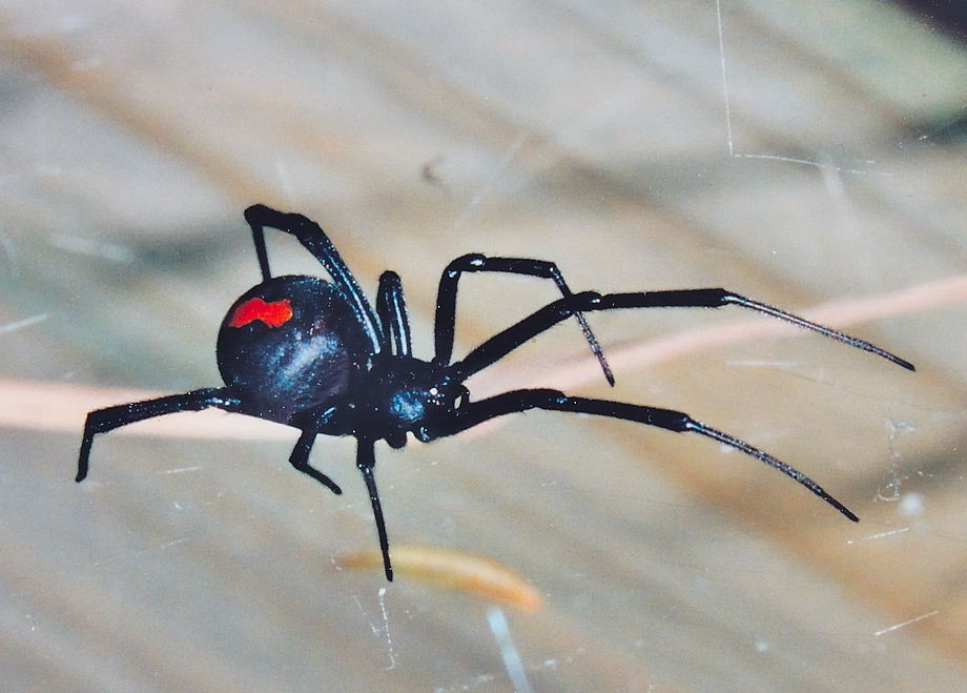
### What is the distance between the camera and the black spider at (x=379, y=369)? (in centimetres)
7.1 cm

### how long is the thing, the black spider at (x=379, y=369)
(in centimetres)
4.3 cm

